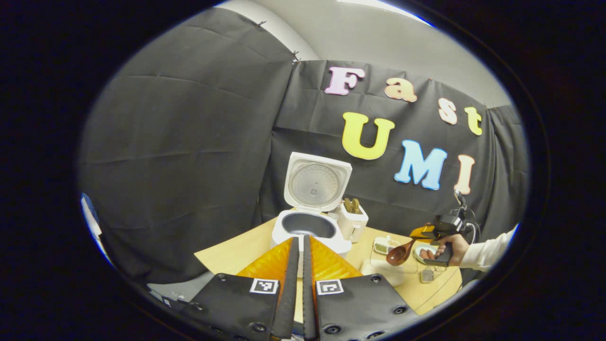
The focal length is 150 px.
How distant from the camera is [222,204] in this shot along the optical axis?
0.89 metres

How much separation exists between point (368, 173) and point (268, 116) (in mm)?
863

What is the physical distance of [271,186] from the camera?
120.2 centimetres

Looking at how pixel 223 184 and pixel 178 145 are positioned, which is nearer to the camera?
pixel 178 145

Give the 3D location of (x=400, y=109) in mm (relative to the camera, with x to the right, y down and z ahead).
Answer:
(664, -500, 796)

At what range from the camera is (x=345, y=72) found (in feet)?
3.06

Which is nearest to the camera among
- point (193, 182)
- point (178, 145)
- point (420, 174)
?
point (178, 145)

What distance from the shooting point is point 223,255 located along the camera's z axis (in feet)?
1.42

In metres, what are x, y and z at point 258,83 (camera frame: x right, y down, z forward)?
(-0.320, -0.729, 0.865)

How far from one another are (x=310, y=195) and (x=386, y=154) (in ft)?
2.00

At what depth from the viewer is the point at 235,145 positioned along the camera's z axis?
0.88 metres

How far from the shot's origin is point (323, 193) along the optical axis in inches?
25.54

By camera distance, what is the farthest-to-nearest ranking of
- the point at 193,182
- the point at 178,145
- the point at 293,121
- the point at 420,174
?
the point at 293,121 → the point at 420,174 → the point at 193,182 → the point at 178,145

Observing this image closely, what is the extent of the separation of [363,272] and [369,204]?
1.997 ft

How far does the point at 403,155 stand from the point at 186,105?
1.30 meters

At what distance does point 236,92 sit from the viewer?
2.425ft

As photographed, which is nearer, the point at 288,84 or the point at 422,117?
the point at 422,117

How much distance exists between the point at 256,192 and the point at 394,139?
3.595 ft

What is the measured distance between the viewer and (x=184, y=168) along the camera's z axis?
61.0 centimetres

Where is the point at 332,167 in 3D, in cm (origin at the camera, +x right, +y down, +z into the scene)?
(10.9, -2.8, 57.3)

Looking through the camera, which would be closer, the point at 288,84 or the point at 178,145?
the point at 178,145

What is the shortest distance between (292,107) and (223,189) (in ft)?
2.87

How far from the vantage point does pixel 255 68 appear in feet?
2.56
